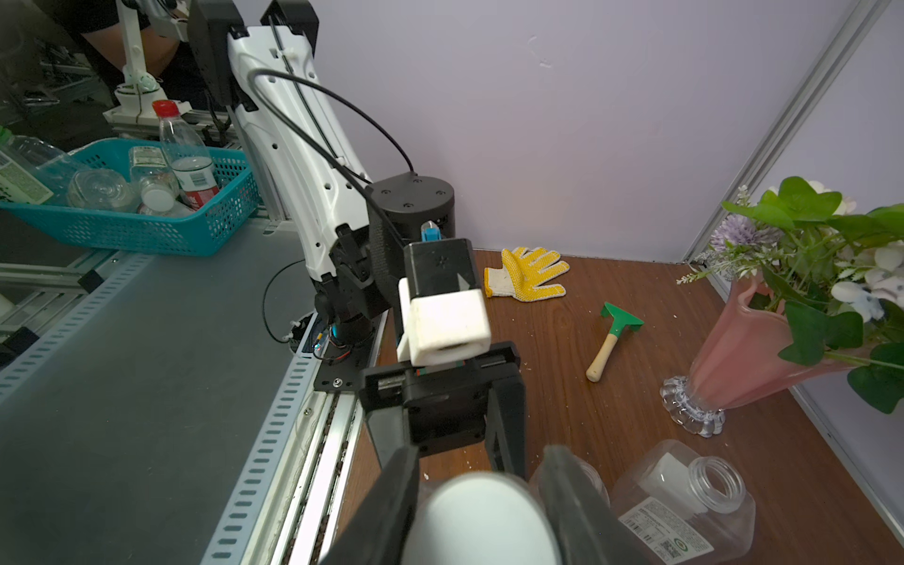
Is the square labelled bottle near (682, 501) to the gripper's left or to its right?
right

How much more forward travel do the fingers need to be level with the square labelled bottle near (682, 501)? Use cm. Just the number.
11.7

